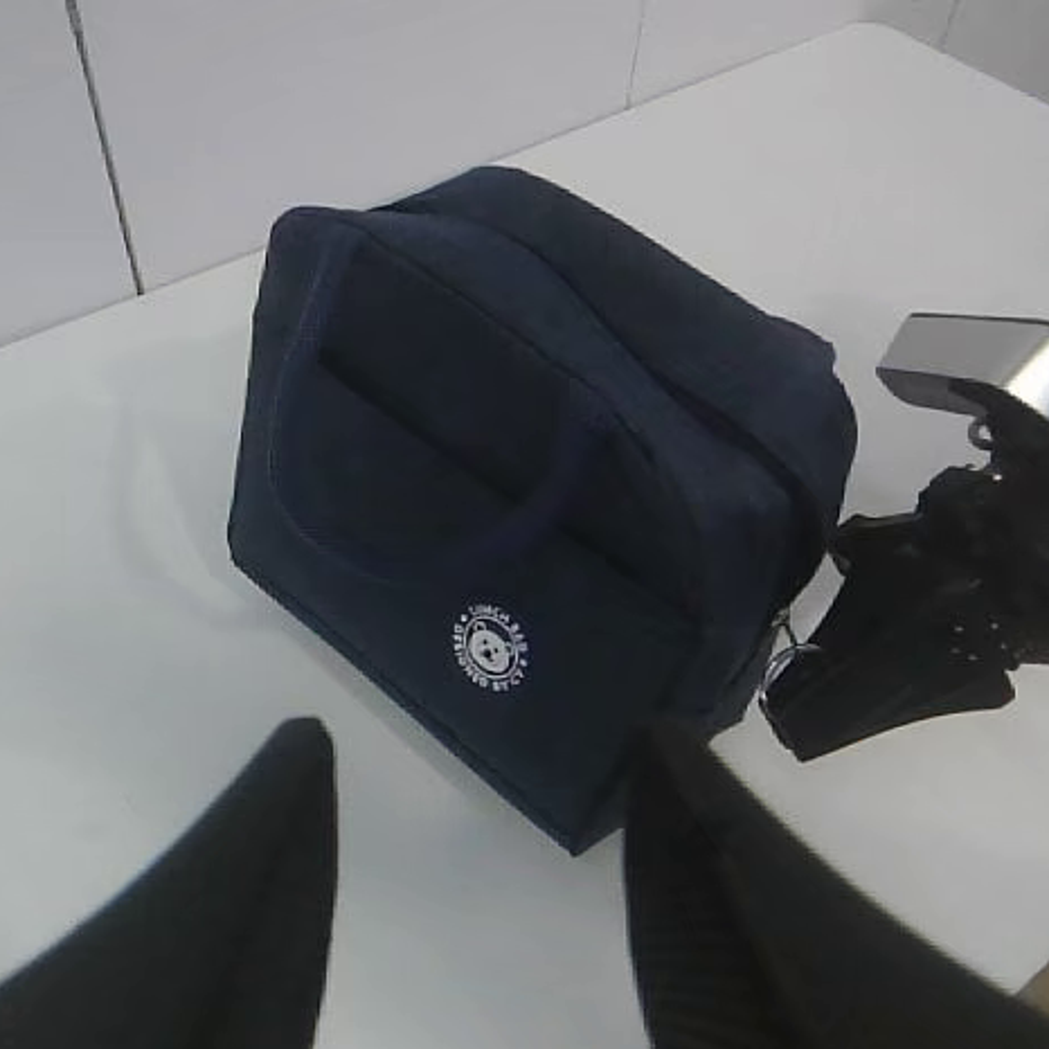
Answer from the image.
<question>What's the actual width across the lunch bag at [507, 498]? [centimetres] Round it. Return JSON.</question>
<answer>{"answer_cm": 23}</answer>
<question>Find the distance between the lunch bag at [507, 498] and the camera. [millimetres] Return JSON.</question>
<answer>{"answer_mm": 386}</answer>
